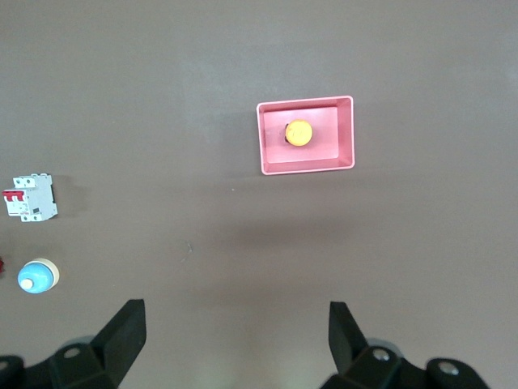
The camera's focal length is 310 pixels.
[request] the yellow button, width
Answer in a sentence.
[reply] The span of the yellow button from edge to edge is 1.5 inches.
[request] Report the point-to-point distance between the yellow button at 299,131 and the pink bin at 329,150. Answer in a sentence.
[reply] The actual distance between the yellow button at 299,131 and the pink bin at 329,150 is close to 4.3 inches.
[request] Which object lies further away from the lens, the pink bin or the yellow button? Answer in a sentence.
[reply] Of the pink bin and the yellow button, the one sitting further away is the pink bin.
